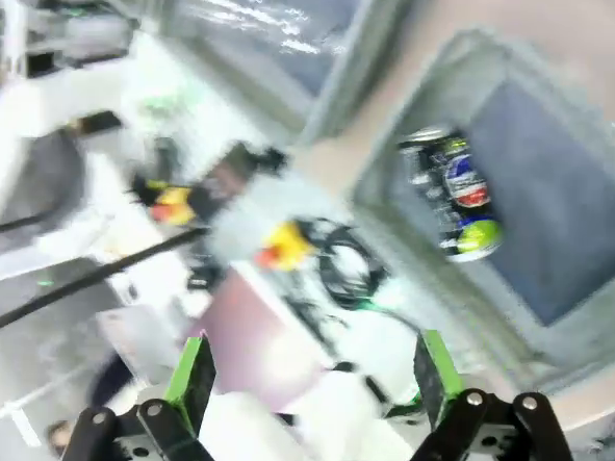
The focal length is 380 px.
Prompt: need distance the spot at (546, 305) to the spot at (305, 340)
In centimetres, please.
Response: 53.5 centimetres

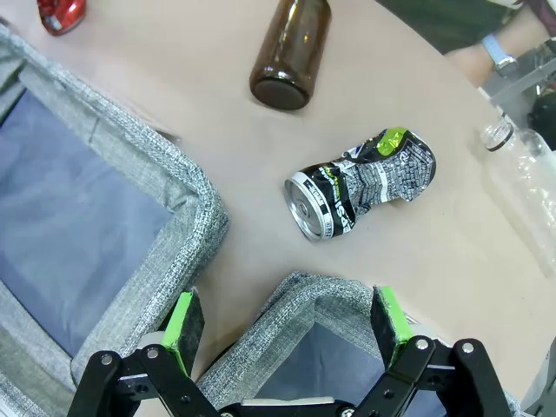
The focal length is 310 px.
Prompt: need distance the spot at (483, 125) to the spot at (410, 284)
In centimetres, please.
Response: 21.8 centimetres

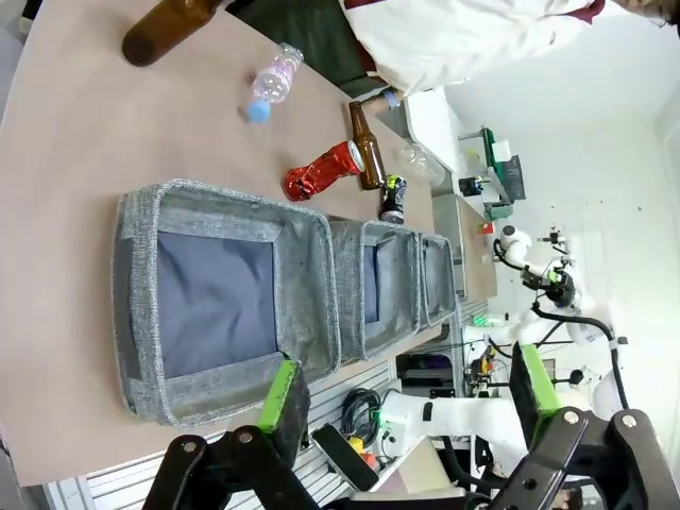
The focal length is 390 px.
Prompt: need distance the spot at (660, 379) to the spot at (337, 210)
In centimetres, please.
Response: 351.0 centimetres

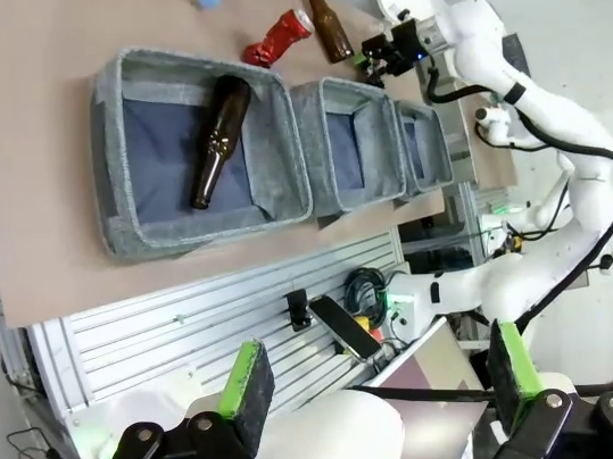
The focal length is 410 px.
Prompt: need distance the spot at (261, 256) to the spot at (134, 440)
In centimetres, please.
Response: 52.9 centimetres

